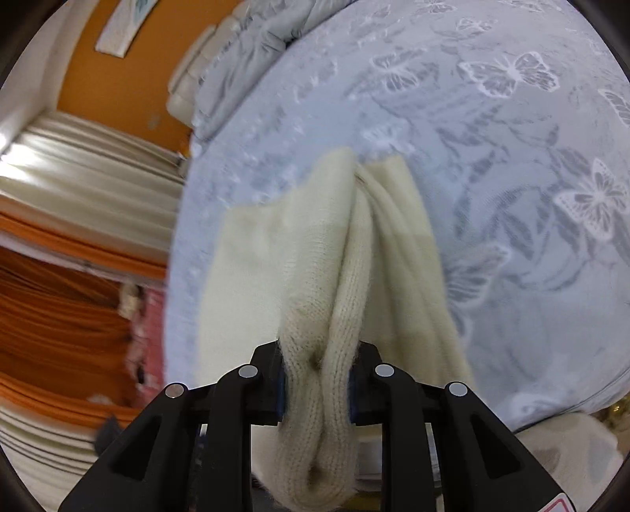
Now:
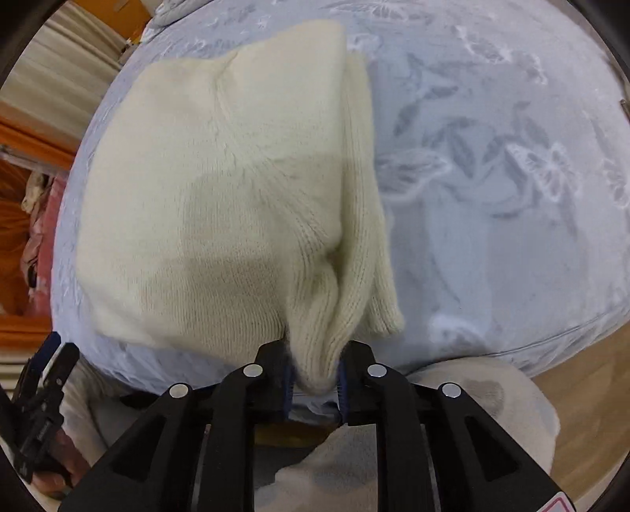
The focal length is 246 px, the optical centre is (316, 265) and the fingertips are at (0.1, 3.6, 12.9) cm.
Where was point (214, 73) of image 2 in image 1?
[272, 222]
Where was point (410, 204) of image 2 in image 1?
[483, 305]
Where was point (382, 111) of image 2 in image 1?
[439, 214]
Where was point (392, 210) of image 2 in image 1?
[470, 315]
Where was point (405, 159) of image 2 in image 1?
[471, 260]
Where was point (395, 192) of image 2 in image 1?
[469, 298]
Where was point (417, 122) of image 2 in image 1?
[472, 215]
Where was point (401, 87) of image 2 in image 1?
[447, 178]
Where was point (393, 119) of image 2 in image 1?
[451, 221]
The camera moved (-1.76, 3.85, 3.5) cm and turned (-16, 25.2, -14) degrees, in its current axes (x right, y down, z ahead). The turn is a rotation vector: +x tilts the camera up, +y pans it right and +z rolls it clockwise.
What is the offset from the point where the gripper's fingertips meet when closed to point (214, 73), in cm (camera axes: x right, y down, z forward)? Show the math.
Match in image 1: (272, 222)
Lens distortion: too large to triangulate
Depth by eye ≈ 13.7 cm
Right of the camera ≈ -8.1 cm
Down from the camera ≈ -15.3 cm
From the fingertips = (right, down, depth) - fingertips = (-8.1, -15.3, 13.7) - (0.1, 3.6, 12.9) = (-8.2, -18.9, 0.8) cm
If I closed now, would that point be between the fingertips? no
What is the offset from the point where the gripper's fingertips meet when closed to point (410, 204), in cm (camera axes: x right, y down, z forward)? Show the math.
Match in image 1: (483, 305)
Lens distortion: too large to triangulate
Depth by eye ≈ 13.5 cm
Right of the camera ≈ 5.6 cm
Down from the camera ≈ -3.7 cm
From the fingertips = (right, down, depth) - fingertips = (5.6, -3.7, 13.5) - (0.1, 3.6, 12.9) = (5.5, -7.3, 0.6) cm
If I closed now, would that point be between the fingertips? no
